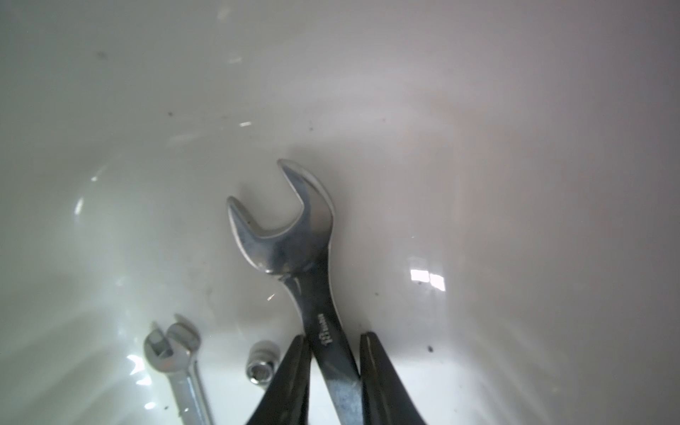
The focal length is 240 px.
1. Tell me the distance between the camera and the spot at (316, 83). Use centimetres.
around 6.9 centimeters
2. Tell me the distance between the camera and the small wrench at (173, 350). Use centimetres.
around 9.6 centimeters
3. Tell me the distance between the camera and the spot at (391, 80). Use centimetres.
around 6.8 centimeters
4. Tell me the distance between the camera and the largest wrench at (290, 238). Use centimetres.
around 8.0 centimeters
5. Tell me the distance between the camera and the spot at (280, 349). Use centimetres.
around 9.5 centimeters
